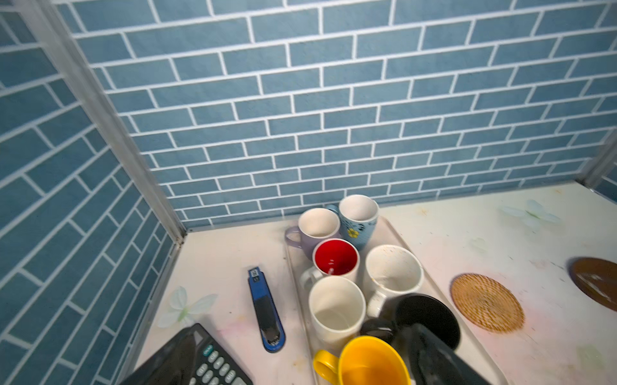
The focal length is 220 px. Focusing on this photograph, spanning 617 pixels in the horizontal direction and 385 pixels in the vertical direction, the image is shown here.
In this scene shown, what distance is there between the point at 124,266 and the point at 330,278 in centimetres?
44.0

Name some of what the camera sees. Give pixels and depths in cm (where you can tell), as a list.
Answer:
- yellow cup (370,363): 28.9 cm
- black calculator (200,363)

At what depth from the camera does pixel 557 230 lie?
505 mm

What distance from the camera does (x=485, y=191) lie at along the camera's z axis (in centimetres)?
65.6

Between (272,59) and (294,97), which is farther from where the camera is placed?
(294,97)

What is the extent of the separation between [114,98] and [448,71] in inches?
27.04

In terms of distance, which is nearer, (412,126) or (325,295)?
(325,295)

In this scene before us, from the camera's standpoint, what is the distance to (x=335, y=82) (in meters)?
0.448

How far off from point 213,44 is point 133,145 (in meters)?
0.281

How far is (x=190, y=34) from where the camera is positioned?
1.276ft

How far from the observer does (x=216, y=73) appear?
42.7 centimetres

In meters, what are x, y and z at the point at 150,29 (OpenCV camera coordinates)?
(-0.263, -0.298, 0.382)

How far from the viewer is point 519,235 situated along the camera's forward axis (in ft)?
1.655

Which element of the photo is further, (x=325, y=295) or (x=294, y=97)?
(x=294, y=97)

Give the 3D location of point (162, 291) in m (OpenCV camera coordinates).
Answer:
(-0.313, 0.171, 0.491)

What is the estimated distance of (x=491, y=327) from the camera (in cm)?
37.2

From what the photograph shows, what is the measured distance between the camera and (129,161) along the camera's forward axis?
1.611 feet

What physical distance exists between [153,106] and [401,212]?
637 mm
